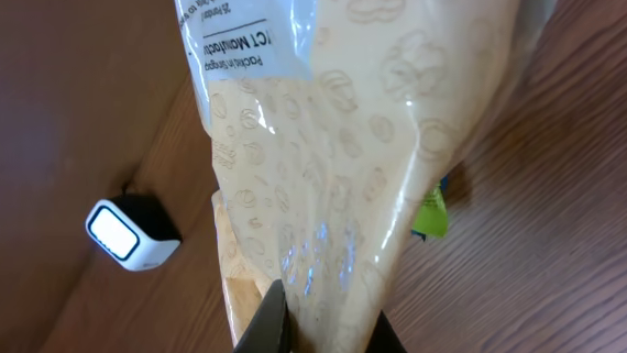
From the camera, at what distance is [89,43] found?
0.43m

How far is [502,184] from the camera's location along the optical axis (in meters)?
0.36

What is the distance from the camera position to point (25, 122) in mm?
452

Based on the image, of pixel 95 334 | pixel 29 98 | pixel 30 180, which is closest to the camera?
pixel 29 98

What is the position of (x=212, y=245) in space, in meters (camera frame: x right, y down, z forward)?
(-0.159, 0.110, 0.570)

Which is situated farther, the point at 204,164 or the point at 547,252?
the point at 204,164

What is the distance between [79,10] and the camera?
391mm

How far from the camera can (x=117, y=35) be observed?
0.44 m

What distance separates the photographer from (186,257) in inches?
23.75

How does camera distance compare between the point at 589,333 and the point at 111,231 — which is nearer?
the point at 589,333

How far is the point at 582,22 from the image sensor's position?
12.32 inches

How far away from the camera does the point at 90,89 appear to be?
475mm

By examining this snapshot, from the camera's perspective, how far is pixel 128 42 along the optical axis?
1.504ft

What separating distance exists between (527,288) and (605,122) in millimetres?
174

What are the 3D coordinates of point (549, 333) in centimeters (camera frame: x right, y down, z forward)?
(23.5, 15.7, 34.9)

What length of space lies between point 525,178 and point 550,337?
0.16m

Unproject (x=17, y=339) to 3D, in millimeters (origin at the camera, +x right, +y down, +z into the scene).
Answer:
(-684, 376, 839)

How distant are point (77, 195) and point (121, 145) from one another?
0.394 feet

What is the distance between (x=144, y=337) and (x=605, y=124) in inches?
30.48

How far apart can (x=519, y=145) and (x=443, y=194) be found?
89mm

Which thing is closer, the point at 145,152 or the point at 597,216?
the point at 597,216

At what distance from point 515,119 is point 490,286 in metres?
0.18

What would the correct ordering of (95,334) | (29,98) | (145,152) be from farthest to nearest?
(95,334)
(145,152)
(29,98)
